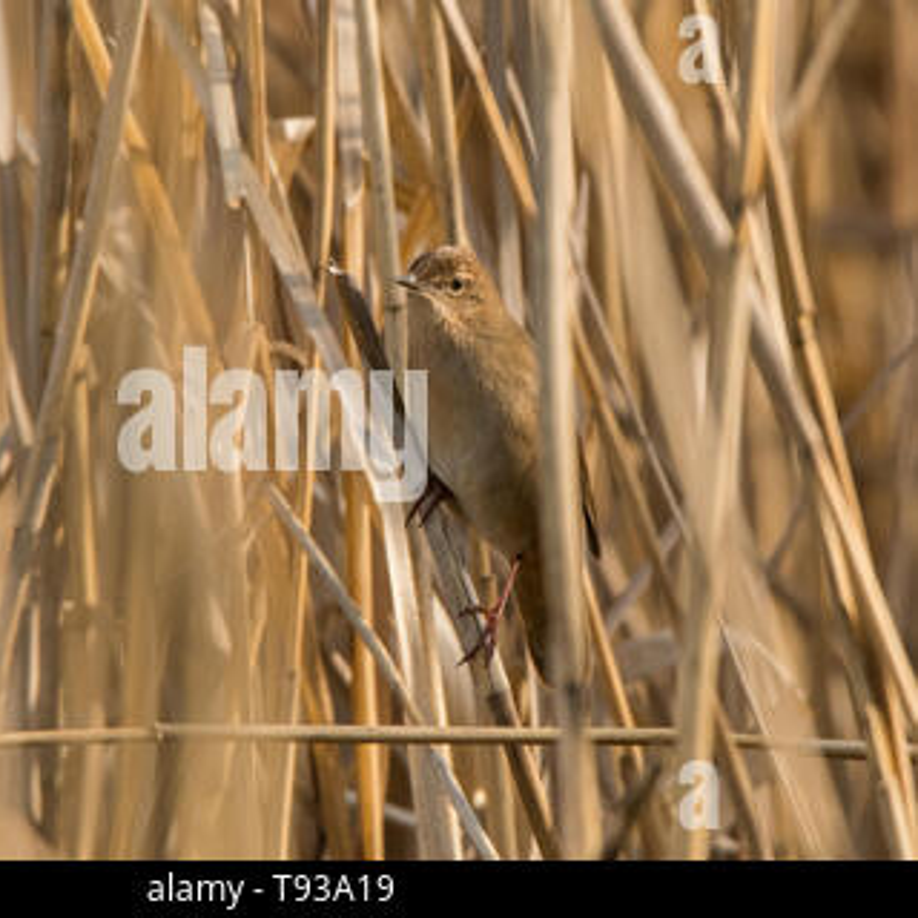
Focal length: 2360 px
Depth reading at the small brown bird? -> 0.680 m.
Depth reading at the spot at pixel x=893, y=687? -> 0.530 m.
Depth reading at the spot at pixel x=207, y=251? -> 0.601 m.
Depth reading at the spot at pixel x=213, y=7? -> 0.600 m.
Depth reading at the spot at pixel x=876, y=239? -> 0.854 m.
